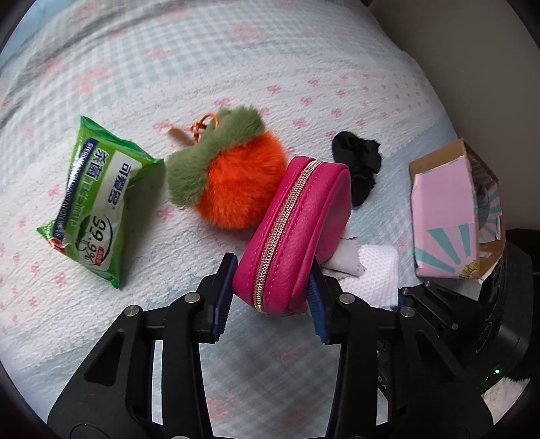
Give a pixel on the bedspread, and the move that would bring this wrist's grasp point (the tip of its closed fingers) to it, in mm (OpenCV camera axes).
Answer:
(203, 68), offset (-70, -181, 44)

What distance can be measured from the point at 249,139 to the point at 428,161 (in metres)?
0.256

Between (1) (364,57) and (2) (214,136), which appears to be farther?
(1) (364,57)

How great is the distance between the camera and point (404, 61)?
1.187 feet

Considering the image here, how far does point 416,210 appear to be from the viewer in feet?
0.776

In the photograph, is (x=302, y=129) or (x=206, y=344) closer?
(x=206, y=344)

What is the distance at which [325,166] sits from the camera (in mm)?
113

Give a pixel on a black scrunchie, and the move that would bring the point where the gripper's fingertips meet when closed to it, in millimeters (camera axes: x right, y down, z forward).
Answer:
[359, 164], offset (86, -77, 57)

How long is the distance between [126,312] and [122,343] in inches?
0.55

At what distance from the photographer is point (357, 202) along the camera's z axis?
0.668ft

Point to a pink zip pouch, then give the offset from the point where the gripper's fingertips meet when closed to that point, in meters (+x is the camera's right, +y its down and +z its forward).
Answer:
(297, 233), offset (0.013, -0.023, -0.032)

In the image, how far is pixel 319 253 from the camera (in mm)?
132

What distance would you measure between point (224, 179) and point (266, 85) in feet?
0.466

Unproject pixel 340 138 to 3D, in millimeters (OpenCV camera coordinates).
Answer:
(72, -72, 201)

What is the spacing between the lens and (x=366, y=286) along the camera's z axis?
0.467 feet

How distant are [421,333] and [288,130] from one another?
19.2cm

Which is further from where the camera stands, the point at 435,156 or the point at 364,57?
the point at 364,57

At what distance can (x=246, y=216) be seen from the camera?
0.124 metres

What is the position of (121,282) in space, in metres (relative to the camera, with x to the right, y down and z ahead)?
(-0.114, 0.057, 0.121)

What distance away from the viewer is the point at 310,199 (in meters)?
0.104
